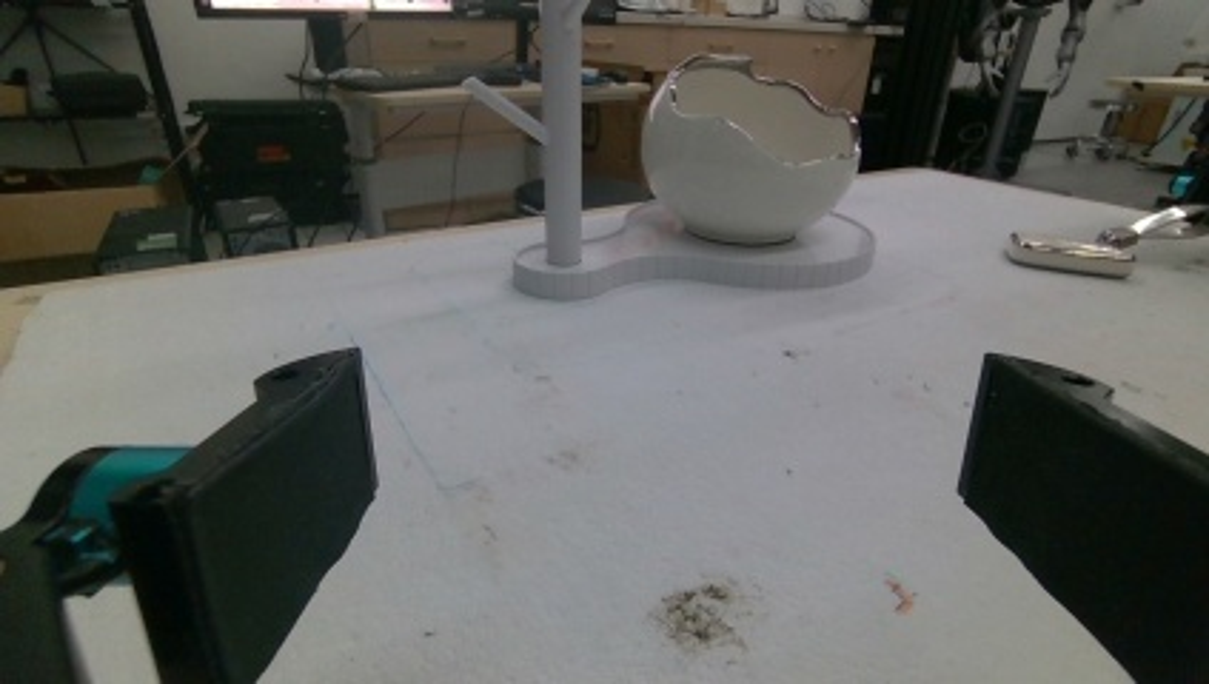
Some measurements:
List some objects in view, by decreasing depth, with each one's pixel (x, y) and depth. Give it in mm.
cardboard box: [1141, 126], 4019 mm
wooden desk: [831, 61], 3025 mm
cardboard box: [611, 138], 2393 mm
cardboard box: [49, 220], 1851 mm
wooden desk: [377, 175], 1766 mm
black office chair: [597, 192], 1343 mm
silver metal tool: [1107, 255], 394 mm
gray plastic stand: [651, 243], 385 mm
white ceramic bowl: [739, 158], 342 mm
wooden desk: [665, 483], 204 mm

